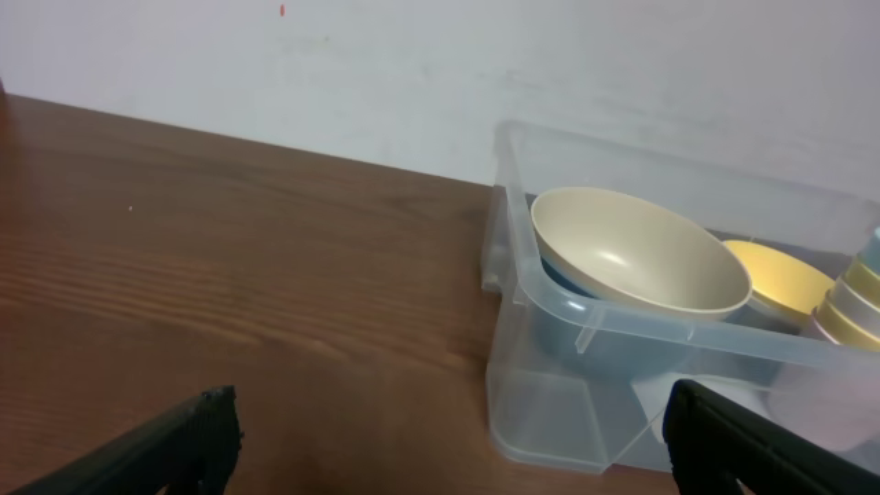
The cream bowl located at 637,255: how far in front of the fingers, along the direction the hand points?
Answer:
About 28.2 cm.
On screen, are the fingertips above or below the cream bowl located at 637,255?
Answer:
The fingertips appear below the cream bowl located at 637,255 in the photo.
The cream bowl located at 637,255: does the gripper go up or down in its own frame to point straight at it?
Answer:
The gripper should go down.
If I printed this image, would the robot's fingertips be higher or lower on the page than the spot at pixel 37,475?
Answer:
The robot's fingertips are higher in the image.
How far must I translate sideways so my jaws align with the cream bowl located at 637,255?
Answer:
17.2 cm to the right, roughly.
